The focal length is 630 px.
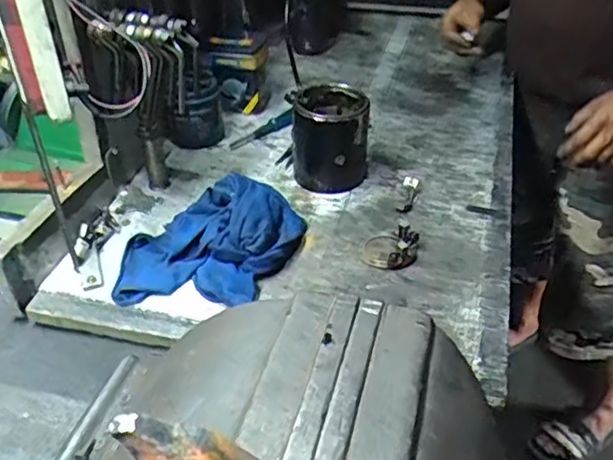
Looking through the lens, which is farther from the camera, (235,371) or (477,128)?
(477,128)

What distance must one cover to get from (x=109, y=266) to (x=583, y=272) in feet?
3.085

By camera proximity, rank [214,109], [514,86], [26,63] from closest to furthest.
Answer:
[26,63]
[214,109]
[514,86]

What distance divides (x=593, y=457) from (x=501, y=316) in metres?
1.067

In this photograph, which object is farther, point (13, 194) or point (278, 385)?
point (13, 194)

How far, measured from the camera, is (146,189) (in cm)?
99.2

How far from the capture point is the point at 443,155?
1.059 m

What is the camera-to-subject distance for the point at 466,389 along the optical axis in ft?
1.310

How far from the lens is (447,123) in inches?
44.58

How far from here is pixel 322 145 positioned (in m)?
0.922

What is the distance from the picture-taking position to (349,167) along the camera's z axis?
0.962 m

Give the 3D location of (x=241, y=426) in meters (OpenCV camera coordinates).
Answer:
(-0.037, 0.111, 0.356)

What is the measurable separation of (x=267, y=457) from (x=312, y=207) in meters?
0.629

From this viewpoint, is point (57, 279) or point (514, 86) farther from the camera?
point (514, 86)

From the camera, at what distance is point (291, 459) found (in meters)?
0.334

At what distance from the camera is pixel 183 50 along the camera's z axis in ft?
2.714

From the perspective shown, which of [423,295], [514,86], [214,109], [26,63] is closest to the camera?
[26,63]

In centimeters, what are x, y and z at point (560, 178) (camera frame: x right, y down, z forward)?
(52.3, -10.7, 129.7)

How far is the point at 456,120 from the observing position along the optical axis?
1.131 m

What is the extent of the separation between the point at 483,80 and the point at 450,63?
0.102 meters

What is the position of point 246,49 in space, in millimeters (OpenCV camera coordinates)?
(-107, -322, 1122)

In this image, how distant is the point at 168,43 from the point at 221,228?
24.4cm

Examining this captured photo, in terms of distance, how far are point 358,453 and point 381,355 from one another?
0.225 feet
